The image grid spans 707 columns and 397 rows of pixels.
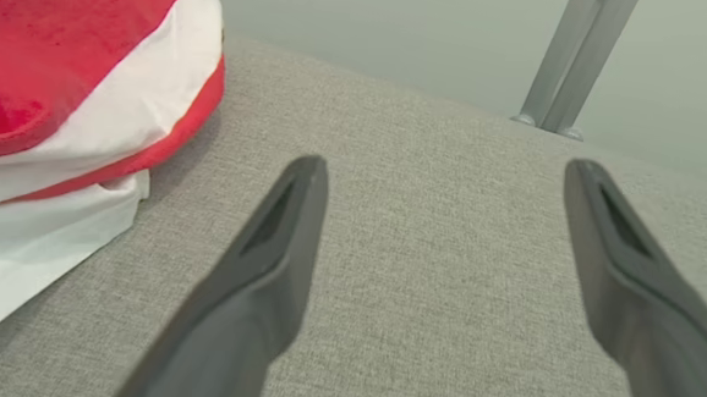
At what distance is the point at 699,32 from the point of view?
2.198 ft

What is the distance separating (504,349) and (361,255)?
0.080 meters

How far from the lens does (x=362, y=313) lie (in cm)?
26.9

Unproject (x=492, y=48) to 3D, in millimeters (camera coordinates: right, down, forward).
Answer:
(175, -190, 727)

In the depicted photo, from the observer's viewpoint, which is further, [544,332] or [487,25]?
[487,25]

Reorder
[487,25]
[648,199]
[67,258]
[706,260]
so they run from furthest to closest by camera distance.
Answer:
[487,25] > [648,199] > [706,260] > [67,258]

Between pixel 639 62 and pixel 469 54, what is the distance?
216mm

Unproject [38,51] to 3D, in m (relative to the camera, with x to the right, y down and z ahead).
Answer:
(-0.128, -0.060, 0.253)

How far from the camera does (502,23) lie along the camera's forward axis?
707mm

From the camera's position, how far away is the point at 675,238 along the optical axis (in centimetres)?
37.1

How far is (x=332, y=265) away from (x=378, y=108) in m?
0.172

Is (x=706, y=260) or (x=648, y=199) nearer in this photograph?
(x=706, y=260)

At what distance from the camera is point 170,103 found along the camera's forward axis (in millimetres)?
306

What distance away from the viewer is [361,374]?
24.6 cm

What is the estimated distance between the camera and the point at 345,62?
0.769 metres

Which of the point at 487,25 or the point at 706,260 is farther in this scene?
the point at 487,25

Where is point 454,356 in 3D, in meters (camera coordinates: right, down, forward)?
(0.044, 0.068, 0.261)

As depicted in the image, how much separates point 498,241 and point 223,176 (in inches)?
5.96

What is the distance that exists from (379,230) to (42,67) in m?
0.166

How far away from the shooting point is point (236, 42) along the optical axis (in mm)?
469

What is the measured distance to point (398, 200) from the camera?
0.335 meters

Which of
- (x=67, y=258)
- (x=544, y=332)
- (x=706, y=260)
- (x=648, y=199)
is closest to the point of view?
(x=67, y=258)

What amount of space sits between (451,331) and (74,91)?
0.624 ft
